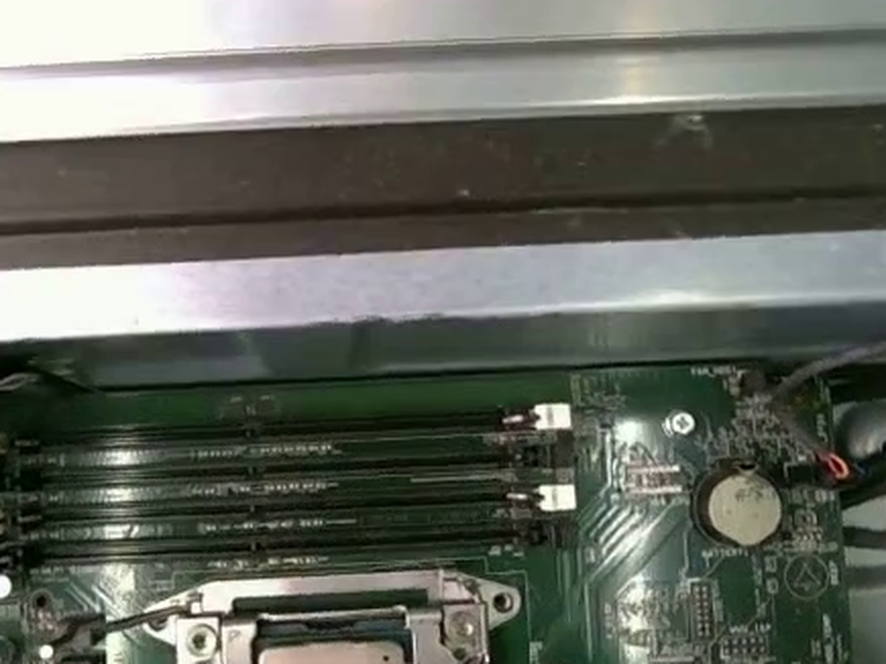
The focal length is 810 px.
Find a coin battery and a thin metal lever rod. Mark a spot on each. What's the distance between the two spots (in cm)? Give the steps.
Coin battery: pixel (740, 504), depth: about 21.6 cm
Thin metal lever rod: pixel (100, 622), depth: about 21.8 cm
Offset across the image: about 17.6 cm
Depth offset = 21.8 - 21.6 = 0.2 cm
Straight-line distance = sqrt(offset across the image^2 + depth offset^2) = sqrt(17.6^2 + 0.2^2) = 17.6 cm
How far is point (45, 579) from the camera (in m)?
0.220
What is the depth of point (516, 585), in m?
0.221
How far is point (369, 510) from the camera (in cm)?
22.0
